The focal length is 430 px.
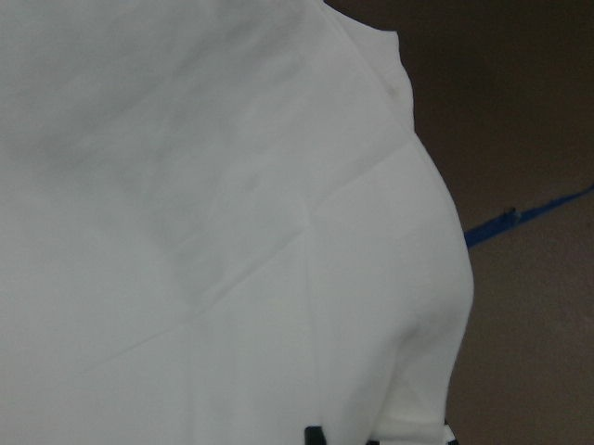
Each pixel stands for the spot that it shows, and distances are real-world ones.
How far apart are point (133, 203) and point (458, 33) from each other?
0.209 m

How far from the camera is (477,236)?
0.252 m

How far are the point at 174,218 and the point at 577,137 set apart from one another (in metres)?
0.235

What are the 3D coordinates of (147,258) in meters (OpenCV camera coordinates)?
(-0.092, 0.023, 0.261)

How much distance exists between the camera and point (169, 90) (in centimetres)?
24.4

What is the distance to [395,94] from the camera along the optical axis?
238mm

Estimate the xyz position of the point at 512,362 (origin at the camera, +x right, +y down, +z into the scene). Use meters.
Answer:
(0.133, 0.088, 0.266)

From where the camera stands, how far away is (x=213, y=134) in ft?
0.813

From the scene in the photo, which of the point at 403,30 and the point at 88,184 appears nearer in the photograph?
the point at 403,30

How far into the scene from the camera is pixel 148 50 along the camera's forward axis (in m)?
0.241

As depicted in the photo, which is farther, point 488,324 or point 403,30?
point 488,324

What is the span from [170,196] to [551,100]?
0.222 m

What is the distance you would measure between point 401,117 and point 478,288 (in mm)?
113

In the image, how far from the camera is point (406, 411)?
0.508 feet

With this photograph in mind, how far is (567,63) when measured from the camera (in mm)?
231

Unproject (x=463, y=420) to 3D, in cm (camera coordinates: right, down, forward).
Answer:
(10.6, 12.8, 27.5)

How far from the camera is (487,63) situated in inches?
9.19

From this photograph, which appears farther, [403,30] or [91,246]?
[91,246]

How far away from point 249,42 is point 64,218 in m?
0.155

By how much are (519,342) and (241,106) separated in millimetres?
220

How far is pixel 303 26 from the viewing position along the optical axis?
0.772 feet
